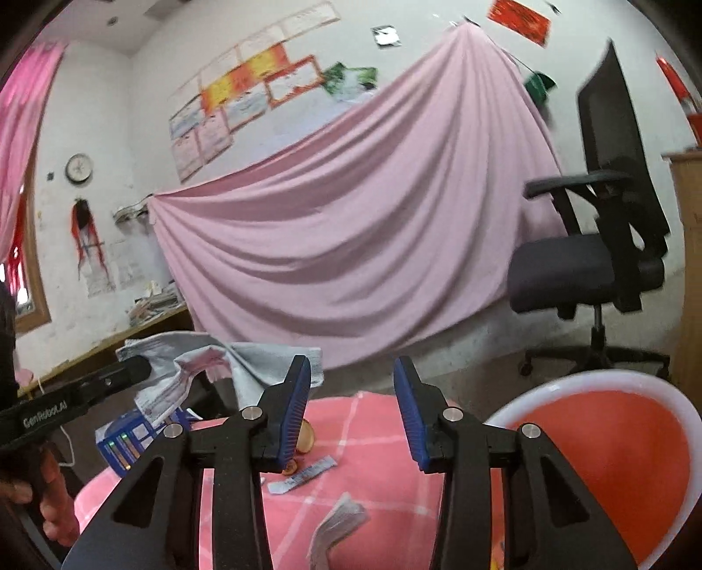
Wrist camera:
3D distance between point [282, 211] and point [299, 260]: 9 in
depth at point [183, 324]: 45 in
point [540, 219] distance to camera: 32 in
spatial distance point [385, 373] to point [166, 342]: 45 in
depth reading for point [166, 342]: 6 in
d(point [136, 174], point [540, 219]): 88 in
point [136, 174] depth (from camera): 49 in
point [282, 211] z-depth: 42 in
